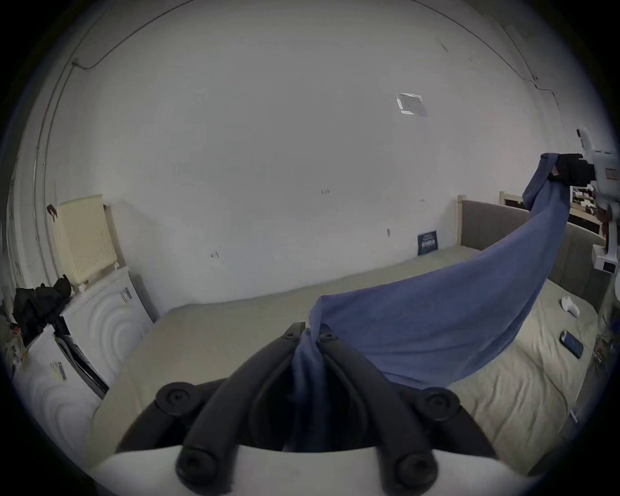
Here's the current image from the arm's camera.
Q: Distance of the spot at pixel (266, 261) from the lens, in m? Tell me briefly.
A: 0.948 metres or so.
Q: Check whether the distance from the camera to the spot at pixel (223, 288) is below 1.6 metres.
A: Yes.
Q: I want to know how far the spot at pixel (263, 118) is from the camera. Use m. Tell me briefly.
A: The depth is 0.749 metres.
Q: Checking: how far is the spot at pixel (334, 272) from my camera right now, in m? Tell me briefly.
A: Approximately 1.014 metres.
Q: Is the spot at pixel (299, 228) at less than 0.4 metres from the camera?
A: No.
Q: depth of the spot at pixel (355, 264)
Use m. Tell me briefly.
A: Looks like 1.021 metres.
